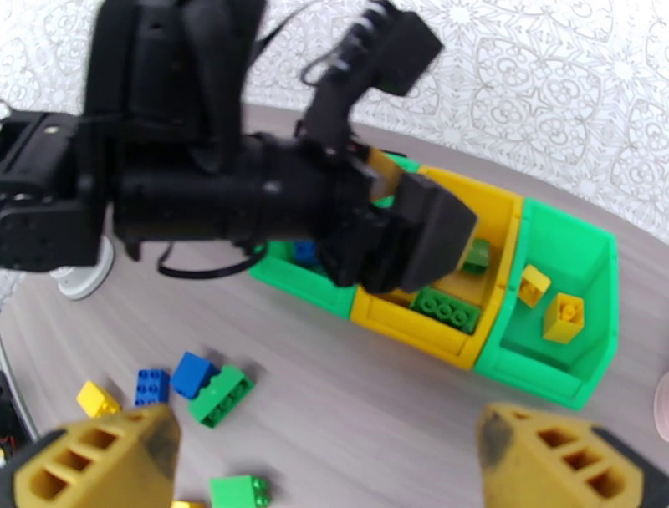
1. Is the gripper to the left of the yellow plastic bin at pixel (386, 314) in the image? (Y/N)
Y
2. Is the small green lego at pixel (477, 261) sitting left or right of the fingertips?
right
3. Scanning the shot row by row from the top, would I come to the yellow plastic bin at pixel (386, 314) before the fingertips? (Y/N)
Y
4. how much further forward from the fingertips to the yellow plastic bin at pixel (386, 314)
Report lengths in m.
0.186 metres
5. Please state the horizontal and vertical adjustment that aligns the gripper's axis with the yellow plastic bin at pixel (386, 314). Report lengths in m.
right 0.047 metres and down 0.098 metres
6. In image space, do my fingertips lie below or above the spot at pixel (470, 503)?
above
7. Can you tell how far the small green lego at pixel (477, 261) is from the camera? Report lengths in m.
0.355 metres
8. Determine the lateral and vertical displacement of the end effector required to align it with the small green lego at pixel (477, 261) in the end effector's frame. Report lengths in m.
right 0.157 metres and down 0.083 metres
